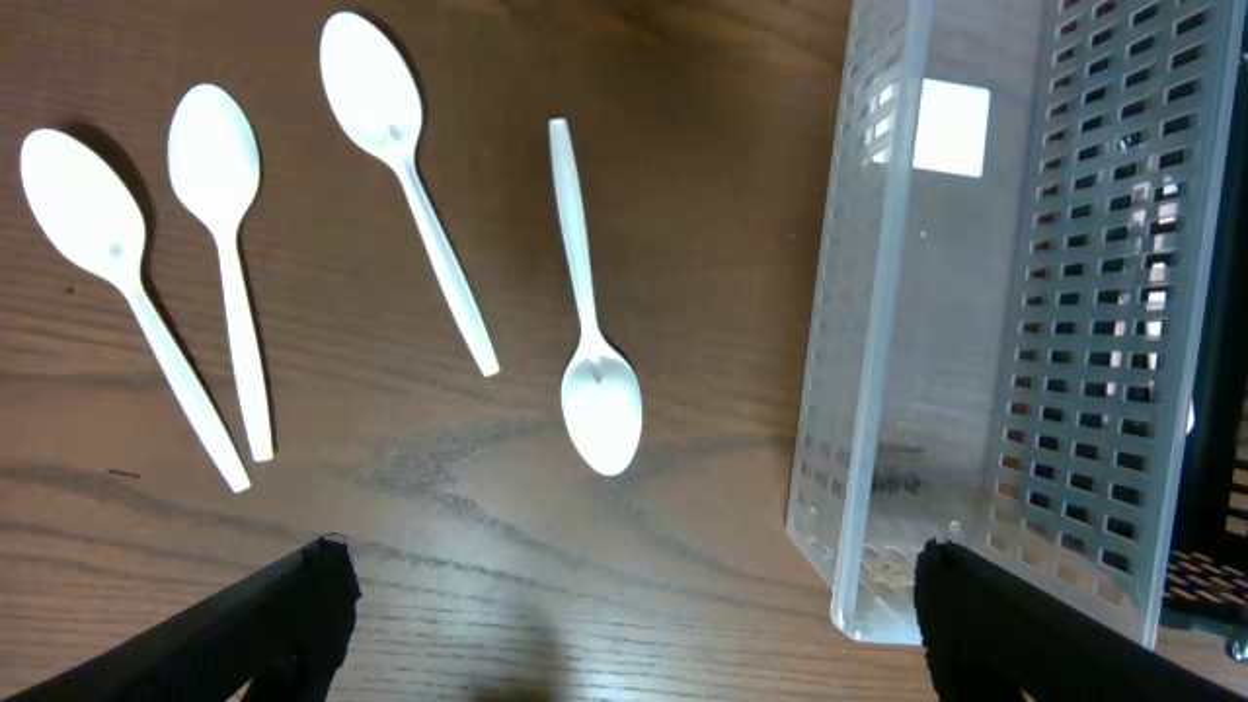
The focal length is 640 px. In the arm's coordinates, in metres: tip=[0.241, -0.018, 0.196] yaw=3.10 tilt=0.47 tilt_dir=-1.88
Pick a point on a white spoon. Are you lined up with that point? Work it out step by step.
White spoon: at (599, 379)
Spot straight below the gripper: (569, 420)
Gap right in the image ≈ 0.014 m
Gap up in the image ≈ 0.020 m
Image right, in the arm's axes = (cos(yaw), sin(yaw)) = (cos(3.10), sin(3.10)) = (-0.999, 0.042)
Image up, in the arm's axes = (-sin(yaw), cos(yaw)) = (-0.042, -0.999)
Move = gap right * image right + gap up * image up = 0.014 * (-0.999, 0.042) + 0.020 * (-0.042, -0.999) = (-0.015, -0.019) m
Target = tip + move = (0.241, -0.018) + (-0.015, -0.019) = (0.226, -0.037) m
Distance to move = sqrt((-0.015)^2 + (-0.019)^2) = 0.024 m
Lined up (within 0.02 m)? 0.024 >= 0.02, so no
